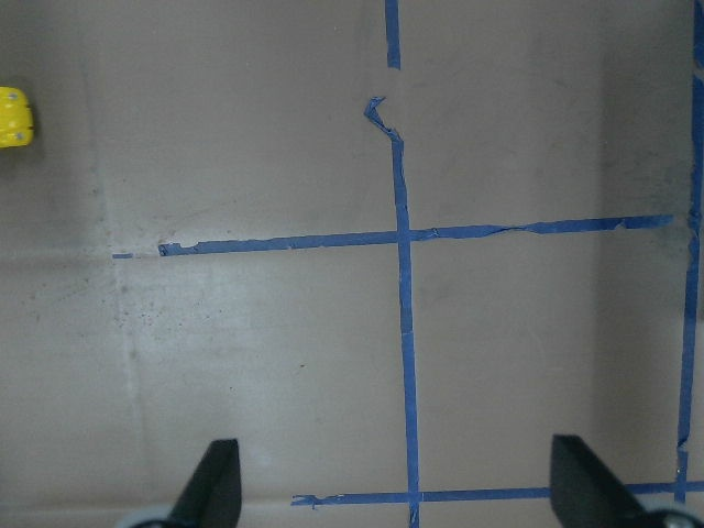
How far is the fingertip position from the car located at column 15, row 112? Measure in mm. No need to be exact. Leave out the unit.
Answer: 418
